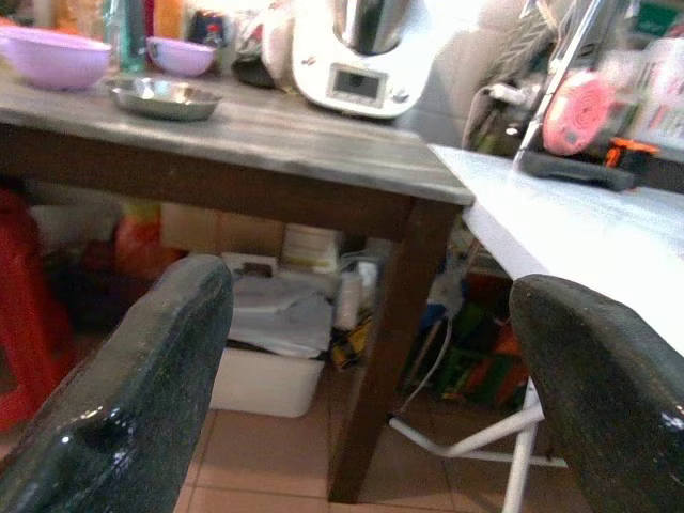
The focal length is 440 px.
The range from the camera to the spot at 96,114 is 535 millimeters.
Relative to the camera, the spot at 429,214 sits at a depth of 589 millimeters.
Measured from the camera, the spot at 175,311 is 72 millimeters away.
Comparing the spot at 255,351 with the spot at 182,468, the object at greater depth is the spot at 255,351.
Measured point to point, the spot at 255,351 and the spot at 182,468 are 910 millimeters apart.
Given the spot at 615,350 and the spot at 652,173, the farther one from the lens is the spot at 652,173.
